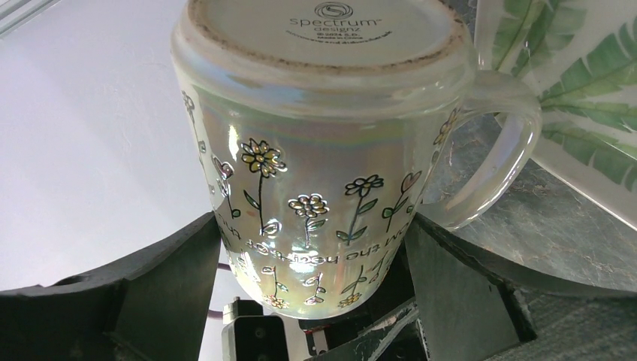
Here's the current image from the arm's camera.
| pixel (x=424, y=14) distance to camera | 93 mm |
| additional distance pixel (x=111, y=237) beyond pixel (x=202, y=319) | 614 mm |
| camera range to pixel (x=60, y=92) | 673 mm |
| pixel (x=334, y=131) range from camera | 75 mm |
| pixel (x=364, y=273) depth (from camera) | 122 mm |
